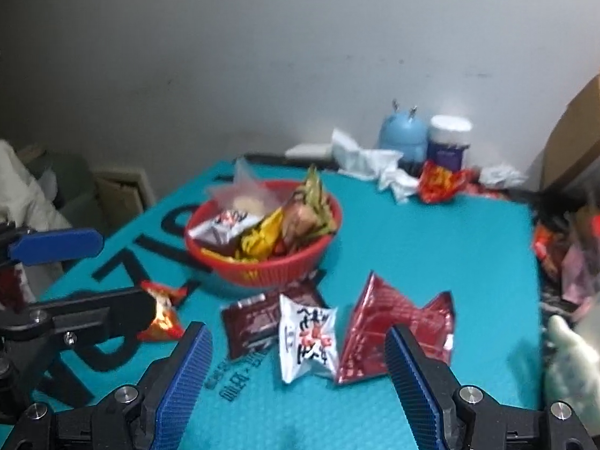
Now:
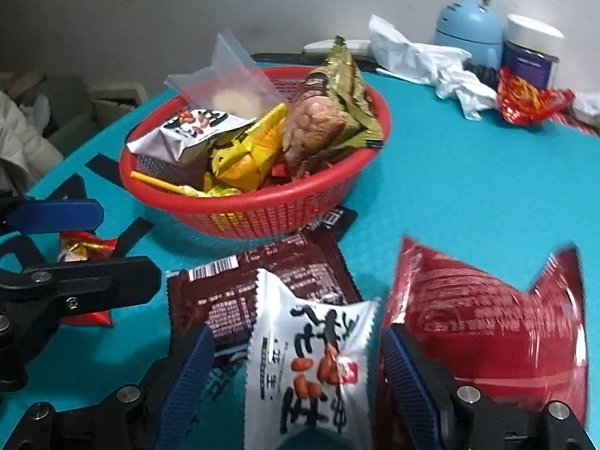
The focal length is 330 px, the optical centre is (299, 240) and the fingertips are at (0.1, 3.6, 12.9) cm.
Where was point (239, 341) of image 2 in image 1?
[270, 334]
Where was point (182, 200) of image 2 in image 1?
[227, 266]
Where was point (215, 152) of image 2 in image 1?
[243, 238]
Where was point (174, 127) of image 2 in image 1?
[219, 224]
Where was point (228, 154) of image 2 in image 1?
[252, 240]
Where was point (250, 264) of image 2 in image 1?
[271, 297]
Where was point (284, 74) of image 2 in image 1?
[278, 185]
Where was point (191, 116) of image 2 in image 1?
[226, 216]
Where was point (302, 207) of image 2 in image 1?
[294, 268]
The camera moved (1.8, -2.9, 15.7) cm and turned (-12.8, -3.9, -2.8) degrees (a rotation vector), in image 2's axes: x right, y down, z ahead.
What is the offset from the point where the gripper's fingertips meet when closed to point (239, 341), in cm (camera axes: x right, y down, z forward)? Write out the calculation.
Same point in image 1: (270, 334)
Lens distortion: small
Corrected for the turn = (270, 334) rotated by (12.8, 3.9, 2.8) degrees = (291, 257)
Disparity in y = 257 - 341 = -84 px
Pixels from centre = 257 - 240 = 17 px
Depth = (focal length * move down - pixels from centre * move ahead) / disparity = (330 * (-2.9) - 17 * 15.7) / (-84) = (-957 - 266.9) / (-84) = -1223.9 / (-84) = 14.6 cm
Right of the camera ~ -2.8 cm
Down from the camera ~ 4.7 cm
From the fingertips = (right, down, depth) - fingertips = (-2.8, 4.7, 14.6) - (0.1, 3.6, 12.9) = (-2.9, 1.1, 1.7) cm
Between the fingers? maybe
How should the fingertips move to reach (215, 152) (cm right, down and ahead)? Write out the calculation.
Same point in image 1: (243, 238)
Lens distortion: small
Corrected for the turn = (243, 238) rotated by (12.8, 3.9, 2.8) degrees = (267, 161)
Disparity in x = 267 - 215 = 52 px
Pixels from centre = 267 - 299 = -32 px
Depth = (focal length * move right - pixels from centre * move ahead) / disparity = (330 * 1.8 - (-32) * 15.7) / 52 = (594 - (-502.4)) / 52 = 1096.4 / 52 = 21.1 cm
Right of the camera ~ -5.7 cm
Down from the camera ~ -5.9 cm
From the fingertips = (right, down, depth) - fingertips = (-5.7, -5.9, 21.1) - (0.1, 3.6, 12.9) = (-5.8, -9.5, 8.2) cm
Between the fingers? no
